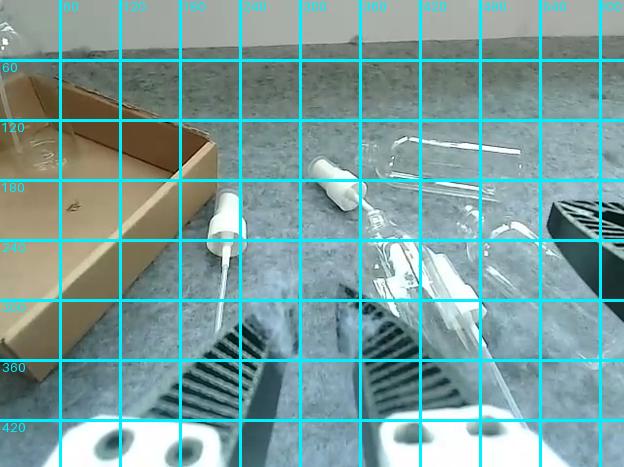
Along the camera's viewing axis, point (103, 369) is 21 cm out.
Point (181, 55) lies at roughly 41 cm from the camera.
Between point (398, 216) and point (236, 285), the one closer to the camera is point (236, 285).
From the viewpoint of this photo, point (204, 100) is 37 cm away.
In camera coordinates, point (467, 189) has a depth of 33 cm.
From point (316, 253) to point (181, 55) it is 26 cm.
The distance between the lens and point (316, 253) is 27 cm.
